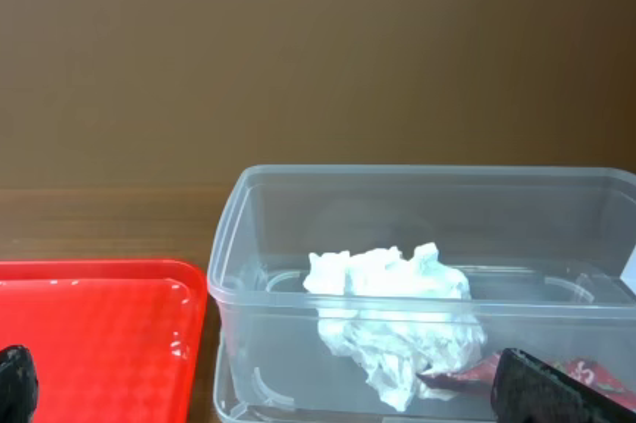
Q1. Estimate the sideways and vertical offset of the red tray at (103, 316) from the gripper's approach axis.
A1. left 135 mm, down 184 mm

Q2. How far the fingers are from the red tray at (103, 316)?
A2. 335 mm

